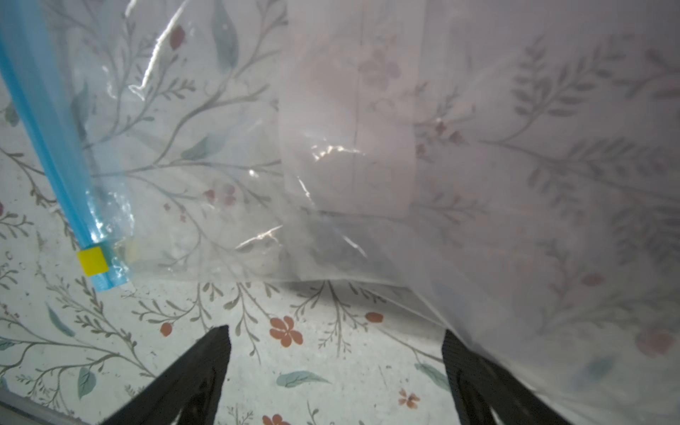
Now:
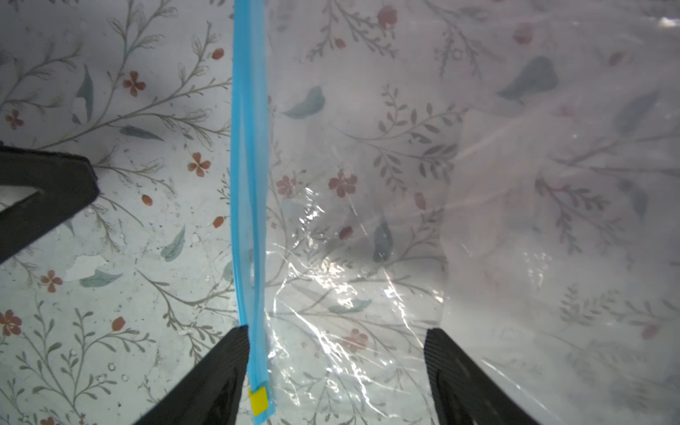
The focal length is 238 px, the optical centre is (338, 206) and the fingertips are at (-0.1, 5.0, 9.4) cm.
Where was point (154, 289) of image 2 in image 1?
[14, 163]
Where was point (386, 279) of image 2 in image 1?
[240, 97]
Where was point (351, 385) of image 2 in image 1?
[228, 253]
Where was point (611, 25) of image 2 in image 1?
out of view
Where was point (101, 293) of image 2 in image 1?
out of view
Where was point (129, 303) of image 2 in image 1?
[0, 184]
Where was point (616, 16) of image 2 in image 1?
out of view
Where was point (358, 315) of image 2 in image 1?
[217, 157]
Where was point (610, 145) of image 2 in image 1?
out of view
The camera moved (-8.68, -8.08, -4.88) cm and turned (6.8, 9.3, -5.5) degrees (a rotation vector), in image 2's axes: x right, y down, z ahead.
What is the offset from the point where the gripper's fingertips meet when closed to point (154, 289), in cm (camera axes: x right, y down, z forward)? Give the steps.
Same point in image 1: (14, 163)
Lens distortion: small
Without the rotation = (14, 163) rotated by (-6.8, -9.3, 5.5) degrees = (-110, 142)
Shift in x = -110 − 154 = -264 px
Pixels from centre = -110 − 338 = -448 px
Depth = (focal length × move right − pixels from centre × move ahead) / shift = (238 × (-8.68) − (-448) × (-4.88)) / (-264) = (-2065.84 − 2186.24) / (-264) = -4252.08 / (-264) = 16.1 cm
Right of the camera ≈ -12.5 cm
Down from the camera ≈ 5.3 cm
From the fingertips = (right, down, depth) − fingertips = (-12.5, 5.3, 16.1) − (-0.1, 5.0, 9.4) = (-12.4, 0.3, 6.7) cm
Between the fingers? no
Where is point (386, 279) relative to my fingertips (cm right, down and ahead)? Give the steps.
Same point in image 1: (240, 97)
Lens distortion: small
Without the rotation = (240, 97) rotated by (-6.8, -9.3, 5.5) degrees = (208, 112)
Shift in x = 208 − 386 = -178 px
Pixels from centre = 208 − 338 = -130 px
Depth = (focal length × move right − pixels from centre × move ahead) / shift = (238 × (-8.68) − (-130) × (-4.88)) / (-178) = (-2065.84 − 634.4) / (-178) = -2700.24 / (-178) = 15.2 cm
Right of the camera ≈ 3.1 cm
Down from the camera ≈ 4.4 cm
From the fingertips = (right, down, depth) − fingertips = (3.1, 4.4, 15.2) − (-0.1, 5.0, 9.4) = (3.2, -0.6, 5.8) cm
Between the fingers? no
